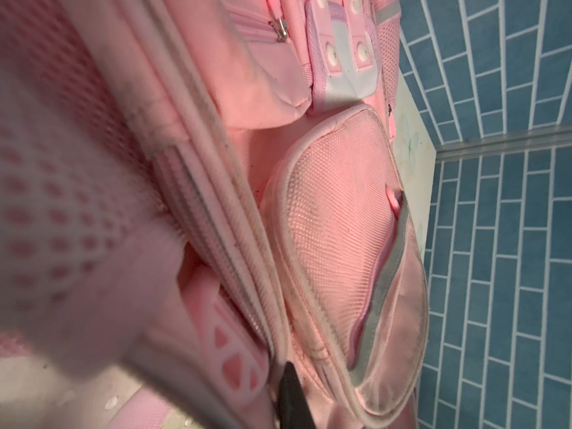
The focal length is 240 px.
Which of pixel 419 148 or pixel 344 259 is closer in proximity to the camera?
pixel 344 259

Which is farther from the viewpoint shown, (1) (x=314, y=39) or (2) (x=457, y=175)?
(2) (x=457, y=175)

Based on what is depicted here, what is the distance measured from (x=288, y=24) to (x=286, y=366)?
0.530 ft

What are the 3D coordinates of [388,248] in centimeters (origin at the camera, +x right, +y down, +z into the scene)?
(6.9, 2.2, 16.7)

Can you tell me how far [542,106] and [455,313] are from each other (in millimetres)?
451

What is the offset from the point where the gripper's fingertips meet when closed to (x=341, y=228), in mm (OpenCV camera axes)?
(36, -50, 39)

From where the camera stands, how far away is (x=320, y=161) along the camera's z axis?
12.2 centimetres

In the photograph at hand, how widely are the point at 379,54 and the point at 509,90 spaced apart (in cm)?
48.4

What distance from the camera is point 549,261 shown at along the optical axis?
547mm

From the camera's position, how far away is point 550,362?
0.500m

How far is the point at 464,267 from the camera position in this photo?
0.633 meters

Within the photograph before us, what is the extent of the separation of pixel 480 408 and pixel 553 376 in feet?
0.491

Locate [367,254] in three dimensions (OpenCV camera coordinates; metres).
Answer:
(0.048, 0.023, 0.147)

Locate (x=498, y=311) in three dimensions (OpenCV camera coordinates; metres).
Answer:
(0.484, 0.210, 0.570)

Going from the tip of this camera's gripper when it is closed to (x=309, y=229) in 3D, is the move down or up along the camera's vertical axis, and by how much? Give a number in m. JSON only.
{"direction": "up", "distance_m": 0.051}

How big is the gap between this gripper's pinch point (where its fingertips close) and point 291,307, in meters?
0.026

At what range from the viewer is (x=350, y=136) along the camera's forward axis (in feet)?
0.489

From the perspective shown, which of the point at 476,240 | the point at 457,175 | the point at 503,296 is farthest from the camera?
the point at 457,175

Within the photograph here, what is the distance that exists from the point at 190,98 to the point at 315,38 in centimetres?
12.3

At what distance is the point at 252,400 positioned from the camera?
0.063m

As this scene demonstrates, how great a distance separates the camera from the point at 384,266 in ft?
0.514

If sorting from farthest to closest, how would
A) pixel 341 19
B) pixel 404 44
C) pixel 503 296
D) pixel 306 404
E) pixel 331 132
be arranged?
pixel 503 296 → pixel 404 44 → pixel 341 19 → pixel 331 132 → pixel 306 404

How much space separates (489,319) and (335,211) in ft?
2.202

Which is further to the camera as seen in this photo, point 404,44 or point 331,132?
point 404,44

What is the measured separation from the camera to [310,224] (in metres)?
0.113

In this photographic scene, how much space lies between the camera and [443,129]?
0.656 metres

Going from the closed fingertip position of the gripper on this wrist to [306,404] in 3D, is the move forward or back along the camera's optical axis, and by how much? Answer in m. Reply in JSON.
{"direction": "back", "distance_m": 0.019}
